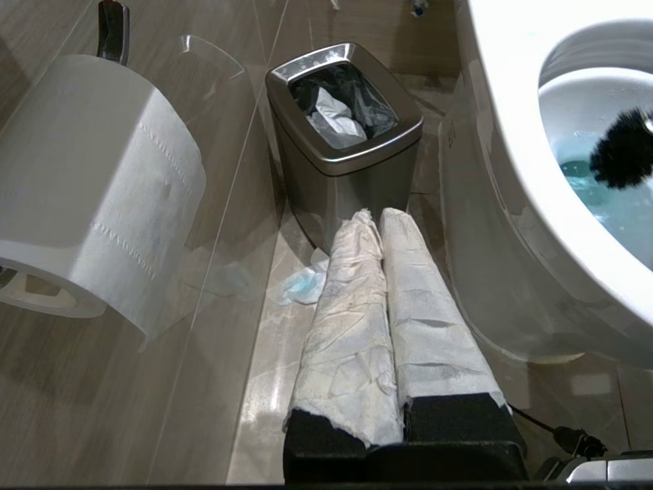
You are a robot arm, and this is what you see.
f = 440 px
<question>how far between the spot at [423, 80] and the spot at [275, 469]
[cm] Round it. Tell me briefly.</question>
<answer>The Euclidean distance from the spot at [423, 80] to the spot at [275, 469] measures 102cm.</answer>
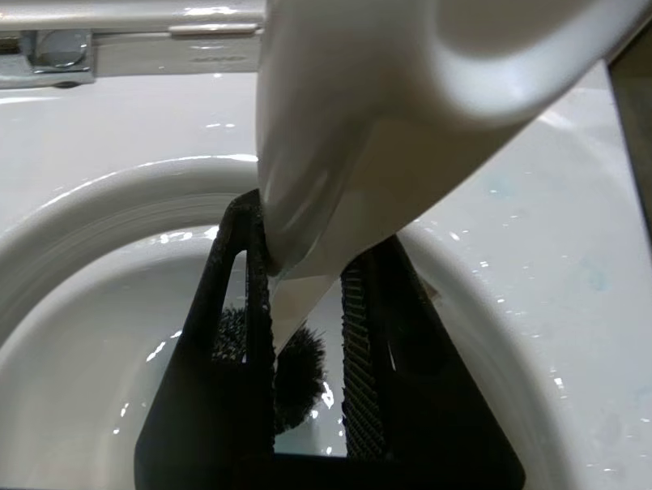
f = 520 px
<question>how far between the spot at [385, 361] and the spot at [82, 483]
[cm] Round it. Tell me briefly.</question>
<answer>The Euclidean distance from the spot at [385, 361] to the spot at [82, 483] measures 28cm.</answer>
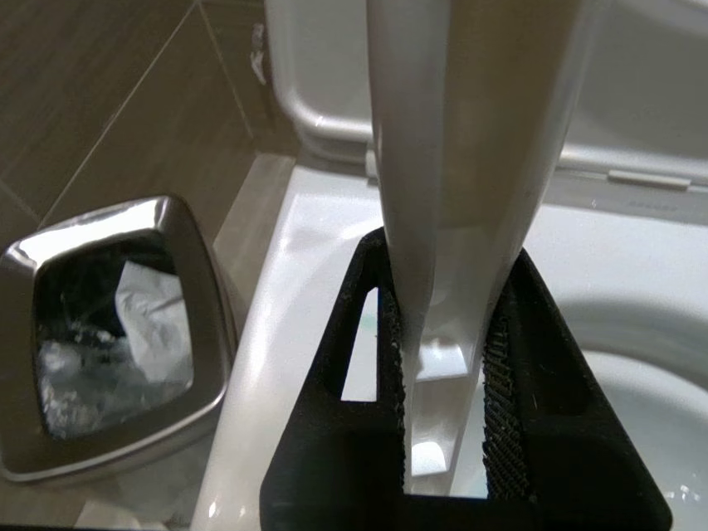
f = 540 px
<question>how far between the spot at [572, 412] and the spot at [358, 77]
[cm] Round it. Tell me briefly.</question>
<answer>The Euclidean distance from the spot at [572, 412] to the spot at [358, 77] measures 22cm.</answer>
